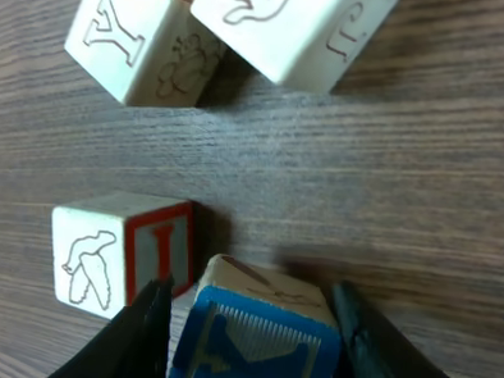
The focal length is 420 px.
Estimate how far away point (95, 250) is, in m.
0.115
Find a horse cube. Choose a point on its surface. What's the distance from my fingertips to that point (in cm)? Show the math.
Where the fingertips would meet: pixel (249, 299), depth ≈ 9.5 cm
Horse cube: pixel (122, 232), depth ≈ 11.0 cm
Forward = object depth − fingertip depth = 11.0 − 9.5 = 1.5 cm
Right of the fingertips ≈ -3.4 cm
Down from the fingertips ≈ -1.2 cm
Total distance = √(forward² + right² + down²) = √(1.5² + (-3.4)² + (-1.2)²) = 3.9 cm
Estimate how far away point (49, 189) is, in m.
0.172
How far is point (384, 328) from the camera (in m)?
0.069
